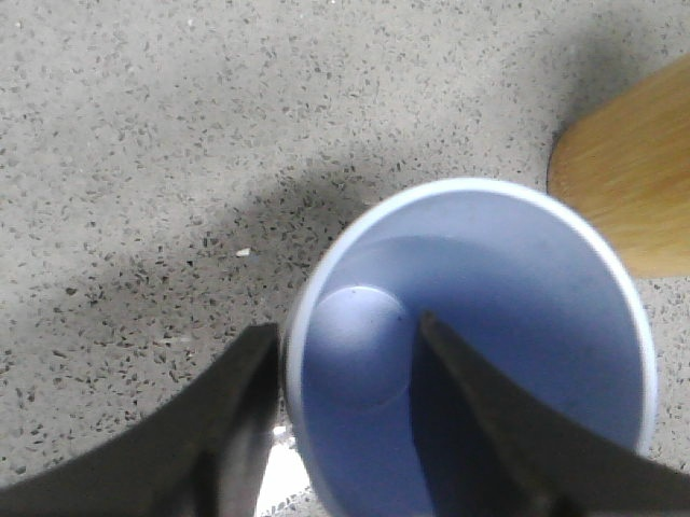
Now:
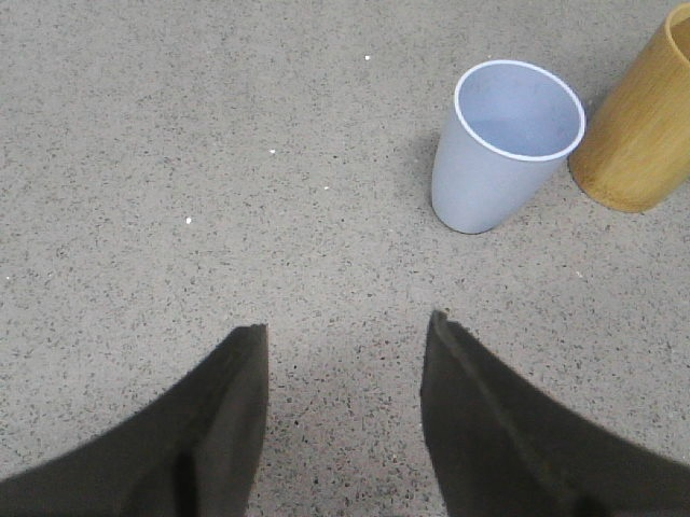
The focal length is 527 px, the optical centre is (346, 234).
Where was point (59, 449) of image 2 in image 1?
out of view
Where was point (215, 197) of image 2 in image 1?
out of view
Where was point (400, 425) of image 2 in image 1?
out of view
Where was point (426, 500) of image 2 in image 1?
out of view
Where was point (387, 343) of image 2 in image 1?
out of view
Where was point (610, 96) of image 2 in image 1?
[649, 121]
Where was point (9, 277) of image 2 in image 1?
out of view
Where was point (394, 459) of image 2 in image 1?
out of view
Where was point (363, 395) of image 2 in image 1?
out of view
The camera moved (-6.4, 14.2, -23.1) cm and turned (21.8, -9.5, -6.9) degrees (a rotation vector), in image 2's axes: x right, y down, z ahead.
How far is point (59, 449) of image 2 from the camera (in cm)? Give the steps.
Match in image 1: out of view, so can't triangulate
Depth ≈ 29.1 cm
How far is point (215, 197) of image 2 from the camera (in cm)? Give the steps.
Match in image 1: out of view, so can't triangulate
Depth ≈ 38.3 cm
